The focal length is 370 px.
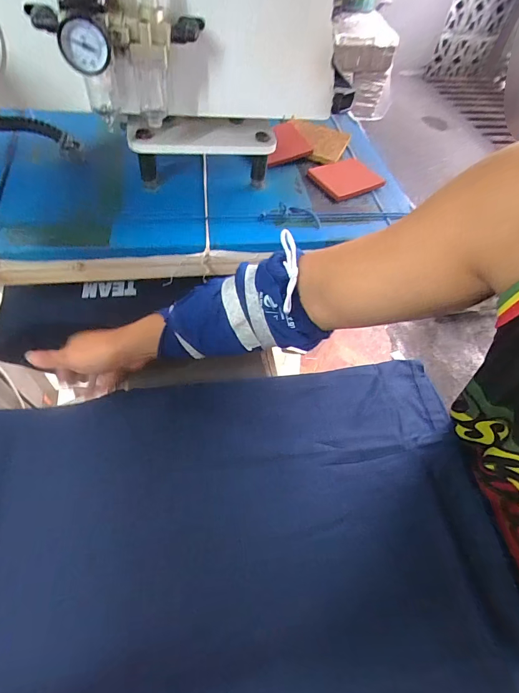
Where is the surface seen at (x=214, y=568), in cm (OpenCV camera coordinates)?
(-4.4, 21.5, 35.9)

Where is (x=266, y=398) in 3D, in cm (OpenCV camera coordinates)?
(0.8, 6.6, 47.1)

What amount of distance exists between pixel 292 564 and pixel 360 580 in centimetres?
6.9

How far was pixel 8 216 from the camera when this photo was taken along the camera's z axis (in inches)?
17.37

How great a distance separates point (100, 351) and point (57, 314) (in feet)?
0.533

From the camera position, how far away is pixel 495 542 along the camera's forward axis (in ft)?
1.392

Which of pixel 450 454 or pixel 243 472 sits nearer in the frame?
pixel 243 472

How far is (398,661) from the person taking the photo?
1.086ft

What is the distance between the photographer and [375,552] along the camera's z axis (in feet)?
1.264

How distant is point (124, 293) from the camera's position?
1.823 ft

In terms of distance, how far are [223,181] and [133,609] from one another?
0.507m

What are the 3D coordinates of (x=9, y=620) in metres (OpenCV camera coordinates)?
(-0.217, 0.237, 0.320)

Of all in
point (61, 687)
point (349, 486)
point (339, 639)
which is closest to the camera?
point (61, 687)

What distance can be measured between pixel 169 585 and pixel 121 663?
0.064 metres

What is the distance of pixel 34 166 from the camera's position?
0.488 m

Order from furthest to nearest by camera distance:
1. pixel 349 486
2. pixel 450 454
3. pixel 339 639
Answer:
pixel 450 454 → pixel 349 486 → pixel 339 639

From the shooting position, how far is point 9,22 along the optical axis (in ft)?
1.123

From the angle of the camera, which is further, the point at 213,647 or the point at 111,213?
the point at 111,213

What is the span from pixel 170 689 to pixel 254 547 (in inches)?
4.93

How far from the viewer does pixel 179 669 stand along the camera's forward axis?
0.313m

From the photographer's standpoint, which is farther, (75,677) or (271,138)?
(271,138)

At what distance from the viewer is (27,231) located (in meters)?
0.438

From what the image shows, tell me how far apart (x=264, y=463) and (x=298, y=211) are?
334 millimetres
